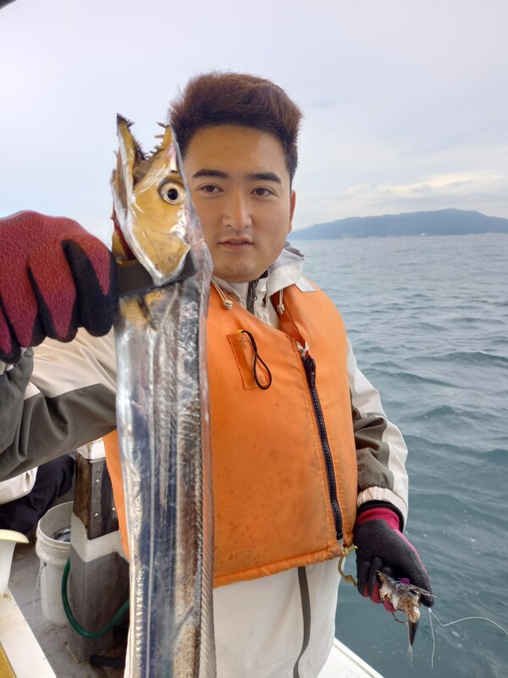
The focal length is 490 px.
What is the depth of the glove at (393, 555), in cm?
77.5
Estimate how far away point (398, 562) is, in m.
0.73
